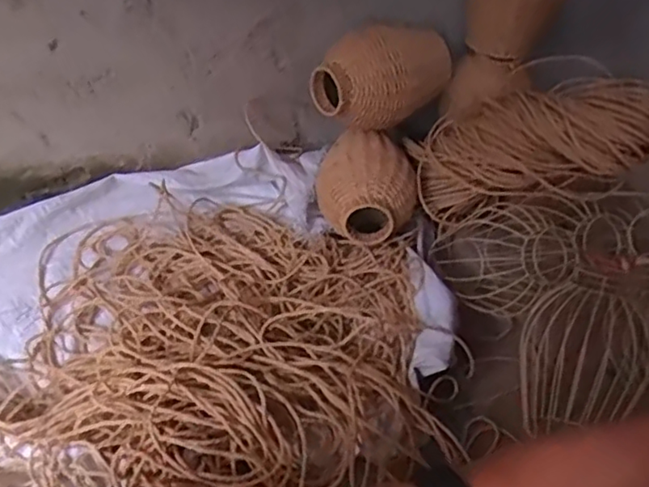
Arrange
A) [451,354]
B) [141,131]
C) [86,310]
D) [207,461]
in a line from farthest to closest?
[141,131] → [86,310] → [451,354] → [207,461]

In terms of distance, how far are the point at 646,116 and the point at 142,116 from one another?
86.0 centimetres

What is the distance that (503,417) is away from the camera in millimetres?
958

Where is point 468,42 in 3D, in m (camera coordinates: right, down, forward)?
(0.285, -0.397, 1.200)

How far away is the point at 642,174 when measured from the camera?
999 mm

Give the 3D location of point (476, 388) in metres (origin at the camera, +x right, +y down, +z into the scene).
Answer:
(0.258, 0.247, 1.021)

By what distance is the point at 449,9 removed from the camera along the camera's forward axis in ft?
3.899

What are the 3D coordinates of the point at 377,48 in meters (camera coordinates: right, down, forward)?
(0.092, -0.336, 1.052)

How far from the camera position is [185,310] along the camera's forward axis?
949 mm

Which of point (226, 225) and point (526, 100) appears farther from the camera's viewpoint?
point (226, 225)

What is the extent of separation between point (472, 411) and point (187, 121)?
2.462 ft

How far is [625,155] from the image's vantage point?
931 mm

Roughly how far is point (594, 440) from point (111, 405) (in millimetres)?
634

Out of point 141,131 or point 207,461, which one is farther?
point 141,131

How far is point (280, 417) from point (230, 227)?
1.429 feet

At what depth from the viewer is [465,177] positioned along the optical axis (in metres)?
1.082

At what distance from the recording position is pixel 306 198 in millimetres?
1139

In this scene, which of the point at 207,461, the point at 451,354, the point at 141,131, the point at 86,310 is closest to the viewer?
the point at 207,461

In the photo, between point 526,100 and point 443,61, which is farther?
point 443,61

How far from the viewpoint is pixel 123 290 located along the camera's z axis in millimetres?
1046

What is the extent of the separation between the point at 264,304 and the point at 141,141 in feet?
1.388

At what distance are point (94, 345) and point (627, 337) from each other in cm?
84.0

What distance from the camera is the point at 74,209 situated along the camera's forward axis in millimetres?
1167
